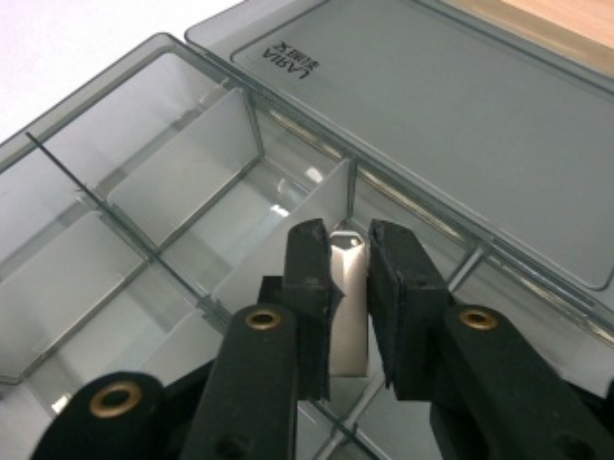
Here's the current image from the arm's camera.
In this picture, how far from the camera is the open divider box @ x=79, y=144?
A: 112 millimetres
B: 162 millimetres
C: 77 millimetres
D: 53 millimetres
B

In this picture, how far from the camera is pixel x=171, y=160?
A: 142 millimetres
B: 210 millimetres
A

In this picture, how far from the camera is pixel x=252, y=194?
A: 177 millimetres
B: 341 millimetres
A

